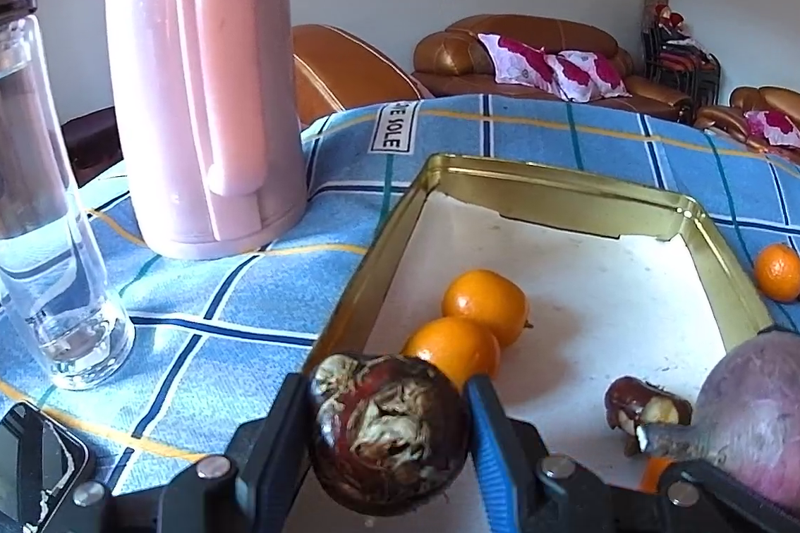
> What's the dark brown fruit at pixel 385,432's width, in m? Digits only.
0.038
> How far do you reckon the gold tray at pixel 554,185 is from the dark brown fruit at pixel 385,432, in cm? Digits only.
23.7
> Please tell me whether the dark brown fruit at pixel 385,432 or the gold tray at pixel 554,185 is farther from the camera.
gold tray
